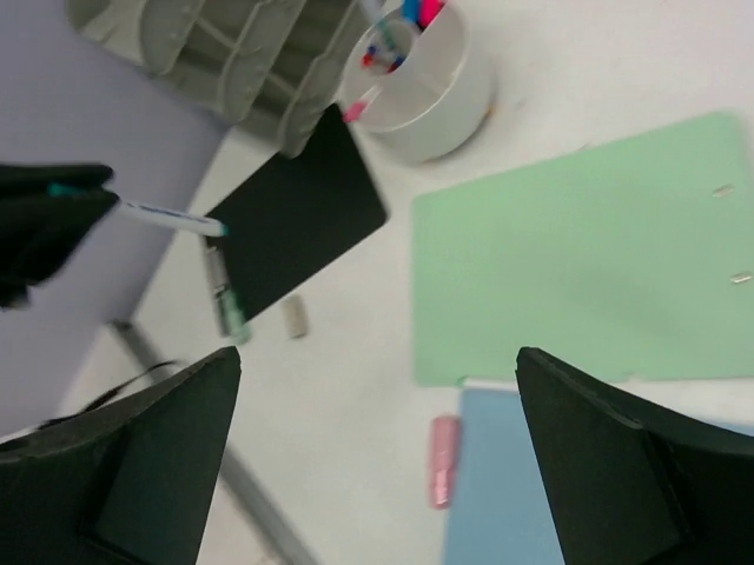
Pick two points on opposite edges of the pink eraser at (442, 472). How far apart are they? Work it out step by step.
True size ≈ 8.8 cm
Opposite edges: (440, 509), (446, 416)
Apparent size = √((446 − 440)² + (509 − 416)²) = 93 px
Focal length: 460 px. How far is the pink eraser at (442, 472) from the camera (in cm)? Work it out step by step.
Distance = focal length × true size ÷ apparent size = 460 × 8.8 ÷ 93 = 43.5 cm
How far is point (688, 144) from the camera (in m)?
0.388
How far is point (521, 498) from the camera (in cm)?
40.6
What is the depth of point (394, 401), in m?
0.496
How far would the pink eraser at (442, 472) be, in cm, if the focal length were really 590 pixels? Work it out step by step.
Distance = focal length × true size ÷ apparent size = 590 × 8.8 ÷ 93 = 55.8 cm
